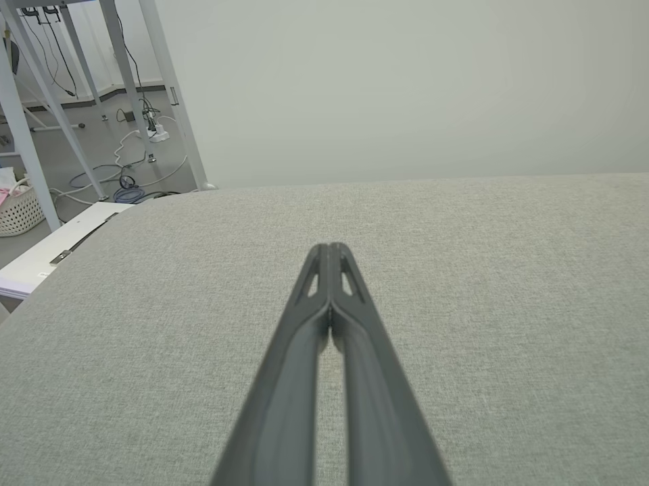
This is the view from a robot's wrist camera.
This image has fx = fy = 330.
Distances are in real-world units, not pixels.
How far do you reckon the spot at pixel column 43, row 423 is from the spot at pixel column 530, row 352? Approx. 34.9 cm.
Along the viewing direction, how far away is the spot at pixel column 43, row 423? Approx. 22.3 cm.
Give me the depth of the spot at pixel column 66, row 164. Approx. 162.2 cm.
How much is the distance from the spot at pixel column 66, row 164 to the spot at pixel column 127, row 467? Approx. 194.8 cm.
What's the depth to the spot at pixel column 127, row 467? Approx. 20.0 cm.
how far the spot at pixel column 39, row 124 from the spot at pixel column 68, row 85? Approx. 34.5 cm.
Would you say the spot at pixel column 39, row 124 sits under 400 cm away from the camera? Yes.
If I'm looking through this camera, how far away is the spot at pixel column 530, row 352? Approx. 23.4 cm.
